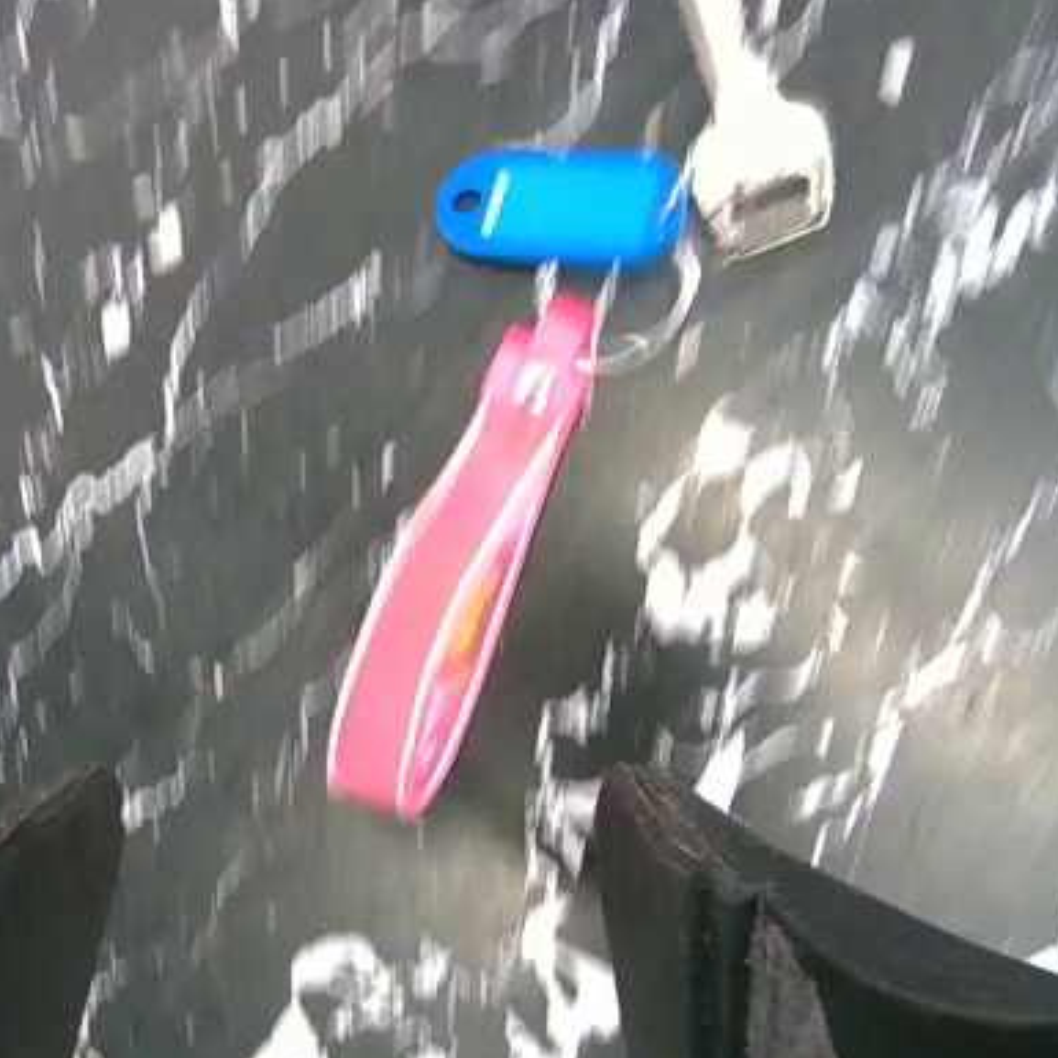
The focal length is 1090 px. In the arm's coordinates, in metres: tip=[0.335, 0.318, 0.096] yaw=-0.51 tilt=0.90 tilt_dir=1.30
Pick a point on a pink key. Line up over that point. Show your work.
Pink key: pixel (430, 636)
Spot straight below the gripper: (456, 743)
Offset right in the picture ≈ -0.004 m
Offset up in the picture ≈ 0.021 m
Picture right, in the arm's axes = (cos(yaw), sin(yaw)) = (cos(-0.51), sin(-0.51)) = (0.873, -0.488)
Picture up, in the arm's axes = (-sin(yaw), cos(yaw)) = (0.488, 0.873)
Move = offset right × picture right + offset up × picture up = -0.004 × (0.873, -0.488) + 0.021 × (0.488, 0.873) = (0.007, 0.020) m
New position = tip + move = (0.335, 0.318) + (0.007, 0.020) = (0.342, 0.338) m
Distance to move = √(0.007² + 0.020²) = 0.021 m
Lined up before moving (within 0.02 m)? 0.021 ≥ 0.02, so no
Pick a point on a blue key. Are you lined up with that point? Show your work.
Blue key: pixel (515, 210)
Spot straight below the gripper: (456, 743)
Offset right in the picture ≈ 0.011 m
Offset up in the picture ≈ 0.103 m
Picture right, in the arm's axes = (cos(yaw), sin(yaw)) = (cos(-0.51), sin(-0.51)) = (0.873, -0.488)
Picture up, in the arm's axes = (-sin(yaw), cos(yaw)) = (0.488, 0.873)
Move = offset right × picture right + offset up × picture up = 0.011 × (0.873, -0.488) + 0.103 × (0.488, 0.873) = (0.060, 0.085) m
New position = tip + move = (0.335, 0.318) + (0.060, 0.085) = (0.395, 0.403) m
Distance to move = √(0.060² + 0.085²) = 0.104 m
Lined up (within 0.02 m)? 0.104 ≥ 0.02, so no
